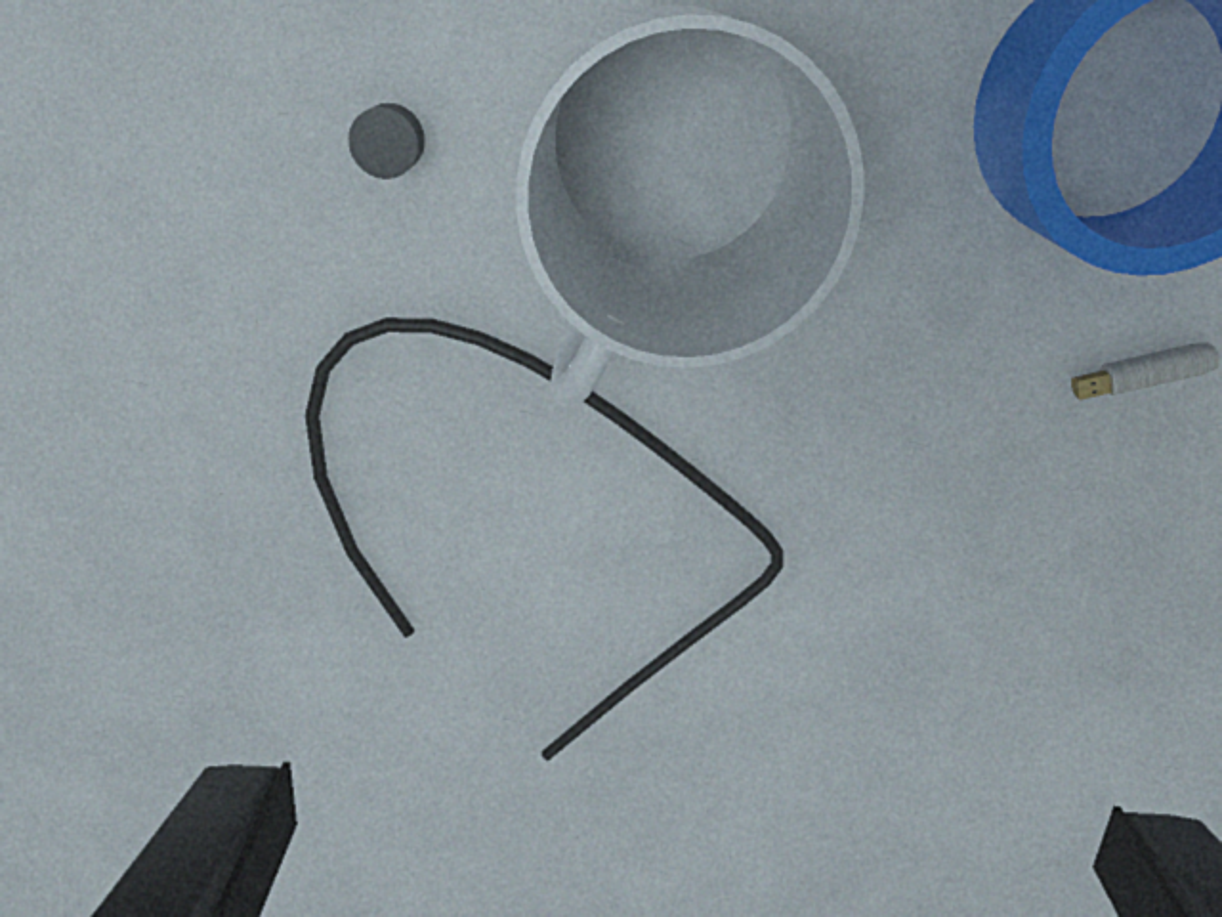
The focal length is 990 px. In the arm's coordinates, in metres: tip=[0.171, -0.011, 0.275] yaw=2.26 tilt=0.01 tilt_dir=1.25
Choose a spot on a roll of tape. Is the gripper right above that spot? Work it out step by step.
Roll of tape: pixel (1024, 148)
Going straight down, the gripper lands at: (646, 198)
Gap right in the picture ≈ 0.114 m
Gap up in the picture ≈ 0.029 m
Picture right, in the arm's axes = (cos(yaw), sin(yaw)) = (cos(2.26), sin(2.26)) = (-0.636, 0.772)
Picture up, in the arm's axes = (-sin(yaw), cos(yaw)) = (-0.772, -0.636)
Move = gap right × picture right + gap up × picture up = 0.114 × (-0.636, 0.772) + 0.029 × (-0.772, -0.636) = (-0.095, 0.070) m
Goal = tip + move = (0.171, -0.011) + (-0.095, 0.070) = (0.076, 0.059) m
Length of the move = √((-0.095)² + 0.070²) = 0.118 m
Lined up (within 0.02 m)? 0.118 ≥ 0.02, so no
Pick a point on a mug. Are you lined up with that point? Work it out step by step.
Mug: pixel (686, 193)
Going straight down, the gripper lands at: (646, 198)
Gap right in the picture ≈ 0.015 m
Gap up in the picture ≈ 0.002 m
Picture right, in the arm's axes = (cos(yaw), sin(yaw)) = (cos(2.26), sin(2.26)) = (-0.636, 0.772)
Picture up, in the arm's axes = (-sin(yaw), cos(yaw)) = (-0.772, -0.636)
Move = gap right × picture right + gap up × picture up = 0.015 × (-0.636, 0.772) + 0.002 × (-0.772, -0.636) = (-0.011, 0.010) m
Goal = tip + move = (0.171, -0.011) + (-0.011, 0.010) = (0.160, -0.001) m
Length of the move = √((-0.011)² + 0.010²) = 0.015 m
Lined up (within 0.02 m)? 0.015 < 0.02, so yes
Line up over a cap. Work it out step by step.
Cap: pixel (386, 140)
Going straight down, the gripper lands at: (646, 198)
Gap right in the picture ≈ -0.090 m
Gap up in the picture ≈ 0.016 m
Picture right, in the arm's axes = (cos(yaw), sin(yaw)) = (cos(2.26), sin(2.26)) = (-0.636, 0.772)
Picture up, in the arm's axes = (-sin(yaw), cos(yaw)) = (-0.772, -0.636)
Move = gap right × picture right + gap up × picture up = -0.090 × (-0.636, 0.772) + 0.016 × (-0.772, -0.636) = (0.045, -0.080) m
Goal = tip + move = (0.171, -0.011) + (0.045, -0.080) = (0.216, -0.091) m
Length of the move = √(0.045² + (-0.080)²) = 0.092 m
Lined up to begin with (within 0.02 m)? 0.092 ≥ 0.02, so no
